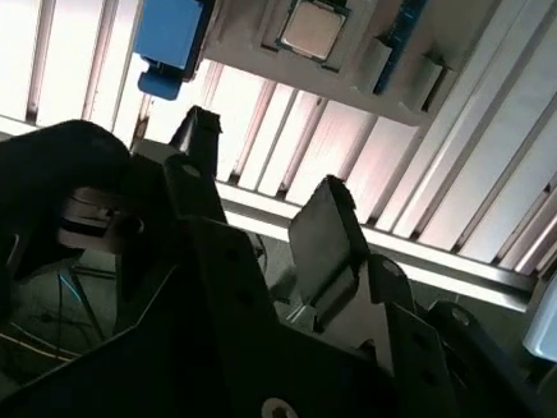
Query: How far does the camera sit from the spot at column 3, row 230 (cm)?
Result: 7.4 centimeters
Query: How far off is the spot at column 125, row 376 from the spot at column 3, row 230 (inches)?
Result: 1.2 inches
